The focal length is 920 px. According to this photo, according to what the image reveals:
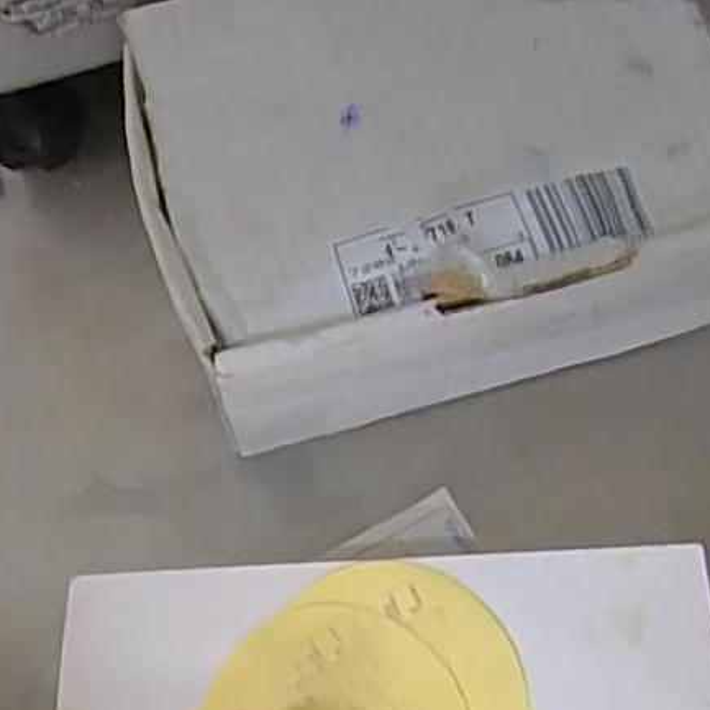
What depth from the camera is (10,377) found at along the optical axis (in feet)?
1.183

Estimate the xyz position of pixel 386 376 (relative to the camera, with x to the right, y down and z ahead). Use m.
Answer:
(0.010, 0.007, 0.299)

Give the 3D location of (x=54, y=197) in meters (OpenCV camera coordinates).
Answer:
(-0.130, -0.068, 0.391)

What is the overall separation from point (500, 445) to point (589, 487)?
0.115 feet

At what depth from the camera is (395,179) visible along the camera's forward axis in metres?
0.289

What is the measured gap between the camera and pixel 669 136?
0.301 meters

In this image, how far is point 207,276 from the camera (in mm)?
284

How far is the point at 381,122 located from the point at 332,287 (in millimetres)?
59

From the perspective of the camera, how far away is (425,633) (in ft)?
0.996

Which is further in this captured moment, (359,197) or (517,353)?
(517,353)

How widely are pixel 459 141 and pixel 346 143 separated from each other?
0.120ft

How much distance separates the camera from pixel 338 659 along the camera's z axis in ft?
0.986

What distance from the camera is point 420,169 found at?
290 millimetres

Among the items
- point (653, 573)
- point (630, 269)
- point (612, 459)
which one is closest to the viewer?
point (630, 269)

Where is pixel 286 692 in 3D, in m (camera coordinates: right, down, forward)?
(-0.022, 0.107, 0.300)

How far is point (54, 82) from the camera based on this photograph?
370 millimetres

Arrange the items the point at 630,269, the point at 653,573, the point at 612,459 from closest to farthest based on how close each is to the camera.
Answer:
the point at 630,269
the point at 653,573
the point at 612,459

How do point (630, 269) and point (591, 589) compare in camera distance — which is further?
point (591, 589)

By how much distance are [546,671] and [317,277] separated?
144mm

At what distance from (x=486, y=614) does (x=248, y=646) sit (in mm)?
78

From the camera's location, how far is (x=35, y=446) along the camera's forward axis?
35.1 centimetres

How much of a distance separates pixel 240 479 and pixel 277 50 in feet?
0.512

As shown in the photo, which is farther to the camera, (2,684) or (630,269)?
(2,684)
